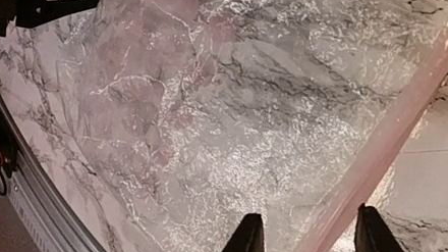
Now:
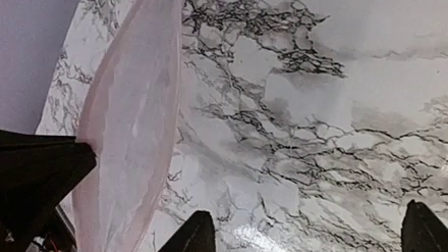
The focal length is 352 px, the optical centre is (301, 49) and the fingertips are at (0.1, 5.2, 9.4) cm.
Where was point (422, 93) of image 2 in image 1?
out of view
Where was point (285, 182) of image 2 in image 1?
[218, 26]
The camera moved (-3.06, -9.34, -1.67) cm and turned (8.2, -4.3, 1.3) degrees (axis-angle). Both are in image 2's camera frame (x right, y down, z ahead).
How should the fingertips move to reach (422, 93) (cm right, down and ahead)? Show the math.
Match in image 1: out of view, so can't triangulate
Depth by eye ≈ 26.1 cm
Right of the camera ≈ 9.4 cm
Down from the camera ≈ 3.4 cm
Offset = (right, down, depth) − fingertips = (9.4, 3.4, 26.1) − (0.1, 5.2, 9.4) = (9.3, -1.8, 16.7) cm
Between the fingers? no
